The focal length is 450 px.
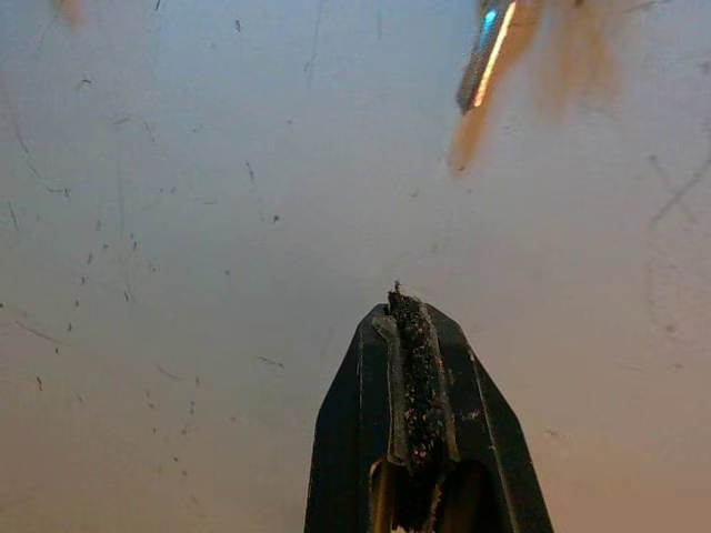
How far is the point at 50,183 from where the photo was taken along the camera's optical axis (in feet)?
0.50

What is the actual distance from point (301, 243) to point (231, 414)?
7.1 cm

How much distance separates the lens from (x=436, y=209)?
119 mm

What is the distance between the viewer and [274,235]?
0.442 feet

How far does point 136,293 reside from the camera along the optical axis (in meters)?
0.16

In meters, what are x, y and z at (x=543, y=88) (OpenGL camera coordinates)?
(0.044, 0.040, -0.104)

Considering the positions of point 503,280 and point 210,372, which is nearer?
point 503,280

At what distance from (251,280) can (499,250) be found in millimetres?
74

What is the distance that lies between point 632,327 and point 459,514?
0.07 metres

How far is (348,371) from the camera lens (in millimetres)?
82

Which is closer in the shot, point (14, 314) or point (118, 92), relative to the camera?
point (118, 92)

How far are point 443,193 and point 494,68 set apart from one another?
3.2 centimetres

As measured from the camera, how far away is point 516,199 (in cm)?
11.3

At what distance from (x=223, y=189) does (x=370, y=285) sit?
0.05 m

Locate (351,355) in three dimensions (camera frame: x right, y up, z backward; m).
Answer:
(-0.001, -0.018, -0.085)

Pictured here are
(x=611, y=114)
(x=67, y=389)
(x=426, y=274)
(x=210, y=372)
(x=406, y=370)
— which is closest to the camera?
(x=406, y=370)

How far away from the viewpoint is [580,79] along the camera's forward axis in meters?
0.10

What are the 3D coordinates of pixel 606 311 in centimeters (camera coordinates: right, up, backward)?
(6.4, -1.3, -11.5)

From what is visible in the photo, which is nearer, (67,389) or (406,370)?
(406,370)

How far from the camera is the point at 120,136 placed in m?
0.14

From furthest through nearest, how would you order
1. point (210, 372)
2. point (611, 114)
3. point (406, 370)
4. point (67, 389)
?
point (67, 389), point (210, 372), point (611, 114), point (406, 370)

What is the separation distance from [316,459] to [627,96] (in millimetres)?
100

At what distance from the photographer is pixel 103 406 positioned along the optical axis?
0.18m
